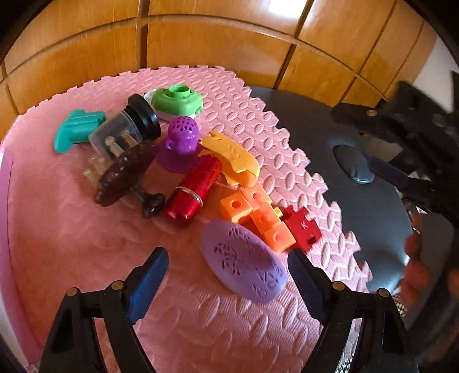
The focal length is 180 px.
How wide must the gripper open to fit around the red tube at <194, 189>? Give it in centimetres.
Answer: about 2.3 centimetres
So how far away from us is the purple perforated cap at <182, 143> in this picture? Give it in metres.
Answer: about 0.151 metres
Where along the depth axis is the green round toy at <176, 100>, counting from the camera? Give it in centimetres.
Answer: about 17.3 centimetres
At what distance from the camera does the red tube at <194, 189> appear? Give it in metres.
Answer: about 0.133 metres
